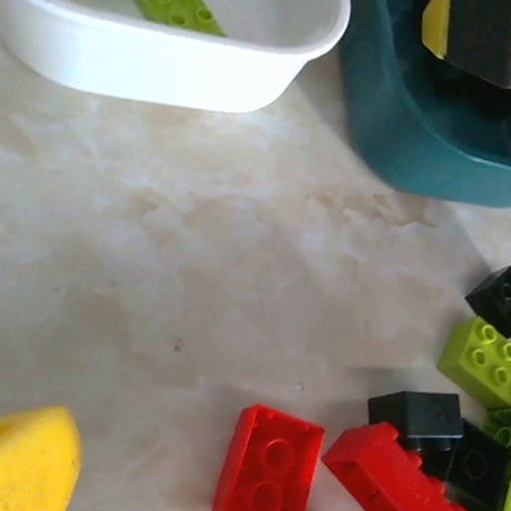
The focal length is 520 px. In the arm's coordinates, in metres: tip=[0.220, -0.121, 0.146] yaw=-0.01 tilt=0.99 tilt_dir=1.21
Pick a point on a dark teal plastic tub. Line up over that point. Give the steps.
Dark teal plastic tub: pixel (436, 144)
Where the gripper would land: (172, 464)
Offset right in the image ≈ 0.092 m
Offset up in the image ≈ 0.144 m
Image right, in the arm's axes = (cos(yaw), sin(yaw)) = (cos(-0.01), sin(-0.01)) = (1.000, -0.010)
Image up, in the arm's axes = (-sin(yaw), cos(yaw)) = (0.010, 1.000)
Move = offset right × image right + offset up × image up = 0.092 × (1.000, -0.010) + 0.144 × (0.010, 1.000) = (0.093, 0.143) m
Goal = tip + move = (0.220, -0.121) + (0.093, 0.143) = (0.313, 0.022) m
Distance to move = √(0.093² + 0.143²) = 0.171 m
Lined up to begin with (within 0.02 m)? 0.171 ≥ 0.02, so no
